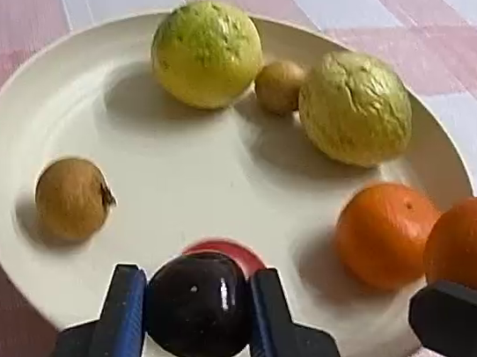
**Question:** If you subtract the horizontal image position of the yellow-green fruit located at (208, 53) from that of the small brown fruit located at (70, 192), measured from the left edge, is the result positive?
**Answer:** no

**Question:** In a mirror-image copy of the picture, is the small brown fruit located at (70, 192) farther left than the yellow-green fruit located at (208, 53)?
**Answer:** no

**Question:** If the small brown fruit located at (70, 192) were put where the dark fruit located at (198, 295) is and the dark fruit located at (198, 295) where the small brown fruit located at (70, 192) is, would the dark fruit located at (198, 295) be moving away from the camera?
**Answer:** yes

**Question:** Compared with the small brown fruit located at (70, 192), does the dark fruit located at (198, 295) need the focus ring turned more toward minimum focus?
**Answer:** yes

